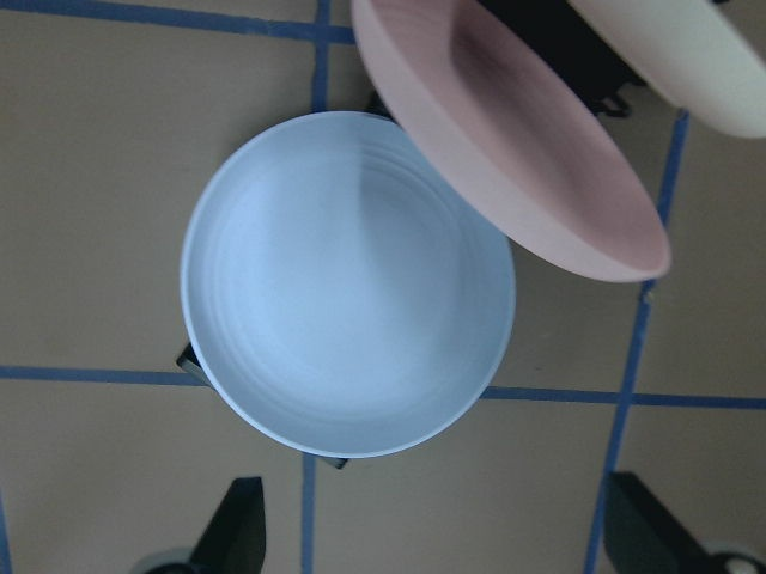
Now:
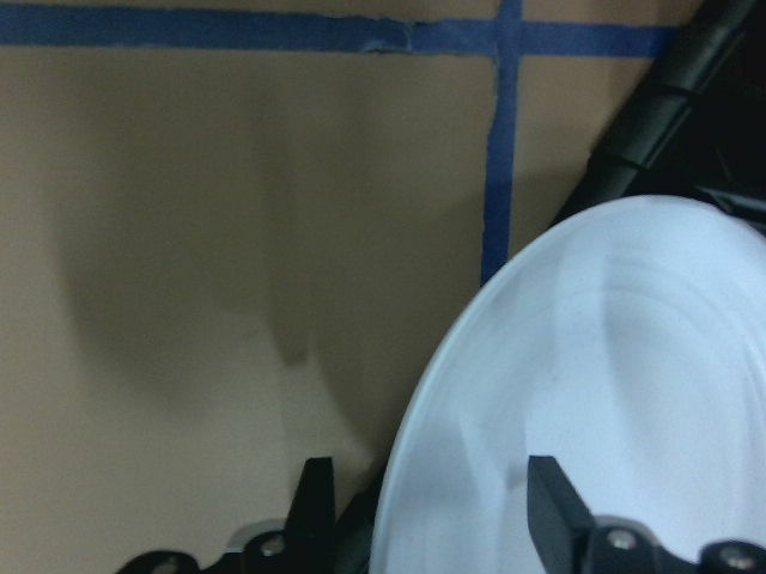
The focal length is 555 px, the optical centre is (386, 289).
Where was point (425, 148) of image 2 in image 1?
[275, 87]
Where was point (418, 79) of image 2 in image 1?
[271, 50]
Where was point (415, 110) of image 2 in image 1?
[270, 66]
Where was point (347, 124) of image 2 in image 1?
[233, 70]
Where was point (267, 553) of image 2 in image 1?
on the gripper
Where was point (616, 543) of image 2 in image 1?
on the gripper
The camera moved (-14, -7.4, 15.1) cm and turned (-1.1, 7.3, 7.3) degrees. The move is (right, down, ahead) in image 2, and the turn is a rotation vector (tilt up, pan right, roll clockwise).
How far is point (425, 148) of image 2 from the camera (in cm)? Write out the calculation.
Same point in image 1: (275, 87)
Lens distortion: small
With the camera's turn undone = (275, 87) rotated by (1.1, -7.3, -7.3) degrees = (171, 88)
Parallax in x = 171 − 425 = -254 px
Pixels from centre = 171 − 386 = -215 px
Depth = (focal length × move right − pixels from centre × move ahead) ÷ parallax = (555 × (-14) − (-215) × 15.1) ÷ (-254) = (-7770 − (-3246.5)) ÷ (-254) = -4523.5 ÷ (-254) = 17.8 cm
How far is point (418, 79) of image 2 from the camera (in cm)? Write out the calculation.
Same point in image 1: (271, 50)
Lens distortion: small
With the camera's turn undone = (271, 50) rotated by (1.1, -7.3, -7.3) degrees = (162, 50)
Parallax in x = 162 − 418 = -256 px
Pixels from centre = 162 − 386 = -224 px
Depth = (focal length × move right − pixels from centre × move ahead) ÷ parallax = (555 × (-14) − (-224) × 15.1) ÷ (-256) = (-7770 − (-3382.4)) ÷ (-256) = -4387.6 ÷ (-256) = 17.1 cm
